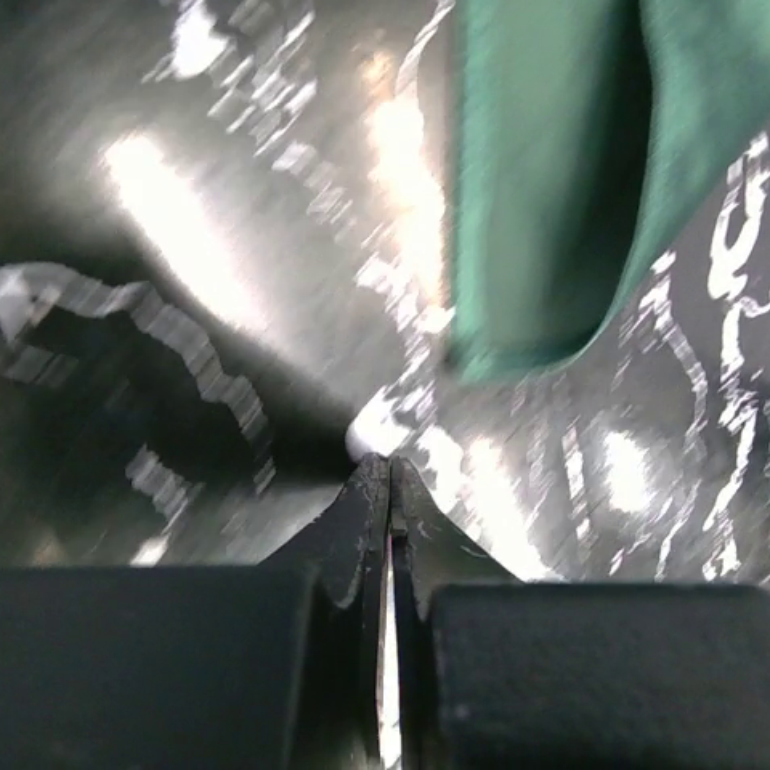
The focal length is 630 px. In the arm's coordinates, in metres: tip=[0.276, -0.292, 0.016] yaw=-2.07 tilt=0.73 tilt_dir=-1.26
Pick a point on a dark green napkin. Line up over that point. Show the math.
Dark green napkin: at (608, 111)
Spot straight below the gripper: (393, 471)
Error right in the image ~ 0.063 m
Error up in the image ~ 0.082 m
Image right, in the arm's axes = (cos(yaw), sin(yaw)) = (cos(-2.07), sin(-2.07)) = (-0.479, -0.878)
Image up, in the arm's axes = (-sin(yaw), cos(yaw)) = (0.878, -0.479)
Move = error right * image right + error up * image up = 0.063 * (-0.479, -0.878) + 0.082 * (0.878, -0.479) = (0.042, -0.095) m
Goal = tip + move = (0.276, -0.292) + (0.042, -0.095) = (0.318, -0.387) m
Distance to move = sqrt(0.042**2 + (-0.095)**2) = 0.104 m
Already lined up (within 0.02 m)? 0.104 >= 0.02, so no
